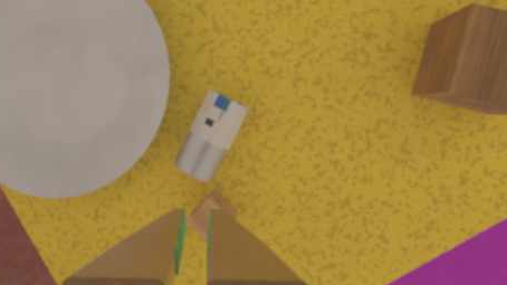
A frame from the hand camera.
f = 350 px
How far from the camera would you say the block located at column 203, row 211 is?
252 mm
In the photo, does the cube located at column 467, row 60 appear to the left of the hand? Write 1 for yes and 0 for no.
0
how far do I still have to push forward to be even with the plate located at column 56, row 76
164 mm
